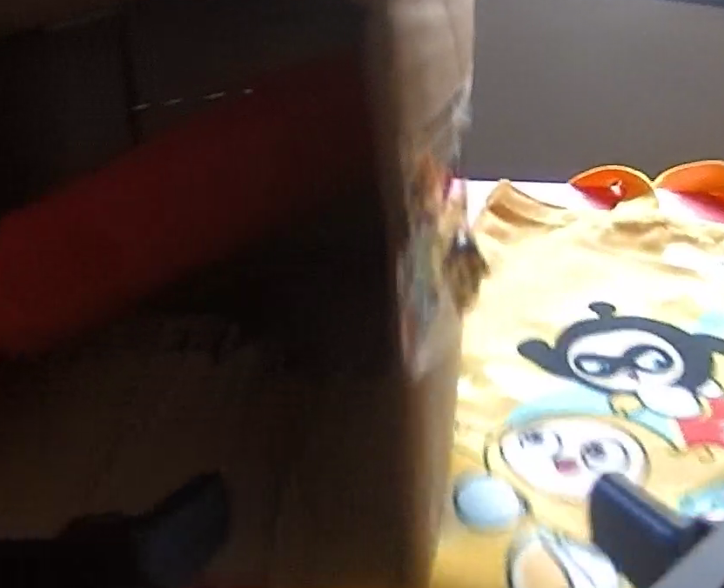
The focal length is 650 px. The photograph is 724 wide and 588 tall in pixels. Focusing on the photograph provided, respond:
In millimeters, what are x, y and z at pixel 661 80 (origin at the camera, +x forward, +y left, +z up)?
(1164, -602, 446)

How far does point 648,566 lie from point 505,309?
0.21m

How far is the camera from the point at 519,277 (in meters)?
0.34

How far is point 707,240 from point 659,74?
974mm

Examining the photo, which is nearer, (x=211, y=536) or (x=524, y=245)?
(x=211, y=536)

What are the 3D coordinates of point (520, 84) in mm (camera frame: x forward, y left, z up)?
(1224, -313, 425)

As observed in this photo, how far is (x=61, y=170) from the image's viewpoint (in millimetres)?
271

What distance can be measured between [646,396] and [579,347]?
4.3 centimetres

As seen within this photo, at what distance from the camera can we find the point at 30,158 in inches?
10.56

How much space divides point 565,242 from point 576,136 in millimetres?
975

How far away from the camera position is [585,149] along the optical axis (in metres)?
1.25

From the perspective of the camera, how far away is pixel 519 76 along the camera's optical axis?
1219 mm

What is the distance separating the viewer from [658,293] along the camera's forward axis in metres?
0.31

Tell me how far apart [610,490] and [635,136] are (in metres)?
1.27

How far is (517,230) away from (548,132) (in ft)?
3.13

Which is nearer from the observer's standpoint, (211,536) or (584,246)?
(211,536)

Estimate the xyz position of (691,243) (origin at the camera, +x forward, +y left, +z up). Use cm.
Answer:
(36.6, -20.5, 3.4)

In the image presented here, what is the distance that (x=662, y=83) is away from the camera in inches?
45.89

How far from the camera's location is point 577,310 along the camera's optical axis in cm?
29.9

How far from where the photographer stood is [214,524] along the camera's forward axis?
0.12m
